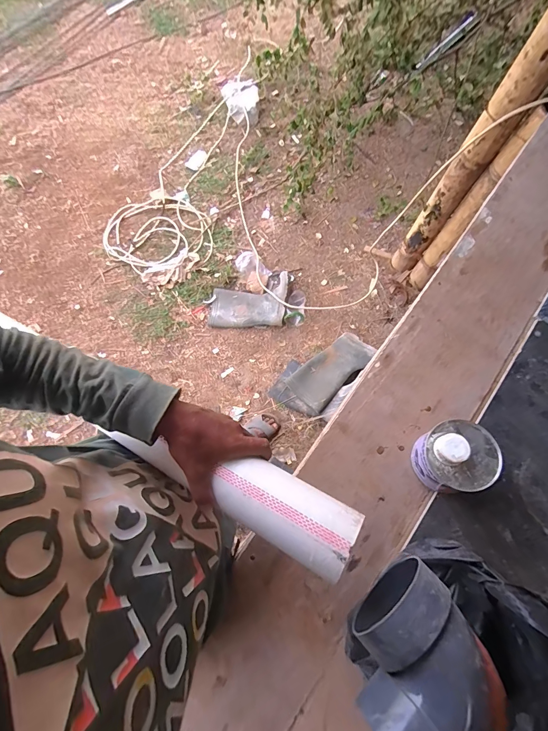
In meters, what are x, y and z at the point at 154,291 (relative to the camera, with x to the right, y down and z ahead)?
(-0.581, -0.362, 1.653)

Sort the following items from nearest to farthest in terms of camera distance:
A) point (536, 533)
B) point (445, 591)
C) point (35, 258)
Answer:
point (445, 591), point (536, 533), point (35, 258)

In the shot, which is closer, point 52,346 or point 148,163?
point 52,346

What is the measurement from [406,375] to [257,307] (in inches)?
40.78

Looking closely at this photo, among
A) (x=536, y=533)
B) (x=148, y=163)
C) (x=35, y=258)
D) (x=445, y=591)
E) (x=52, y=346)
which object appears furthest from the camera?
(x=148, y=163)

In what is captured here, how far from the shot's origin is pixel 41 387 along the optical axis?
357mm

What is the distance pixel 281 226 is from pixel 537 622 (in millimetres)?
1724

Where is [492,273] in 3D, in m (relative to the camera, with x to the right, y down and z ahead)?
(0.438, -0.185, 0.679)

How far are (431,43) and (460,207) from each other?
3.951 ft

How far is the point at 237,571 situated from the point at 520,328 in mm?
661

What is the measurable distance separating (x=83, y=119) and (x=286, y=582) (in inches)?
100.35

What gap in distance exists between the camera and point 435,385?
61.5 centimetres

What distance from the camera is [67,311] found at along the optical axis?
5.240ft

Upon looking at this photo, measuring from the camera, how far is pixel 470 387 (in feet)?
1.993

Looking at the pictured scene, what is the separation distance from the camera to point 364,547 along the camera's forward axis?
0.540 m

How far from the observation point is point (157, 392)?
377 mm

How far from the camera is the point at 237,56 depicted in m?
2.092

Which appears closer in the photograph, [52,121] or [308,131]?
[308,131]

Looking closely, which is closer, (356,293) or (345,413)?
(345,413)

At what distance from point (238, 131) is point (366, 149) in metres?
0.711

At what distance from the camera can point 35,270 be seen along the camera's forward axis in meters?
1.662

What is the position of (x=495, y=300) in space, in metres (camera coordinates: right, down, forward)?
(0.435, -0.127, 0.663)

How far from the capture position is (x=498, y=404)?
0.595m
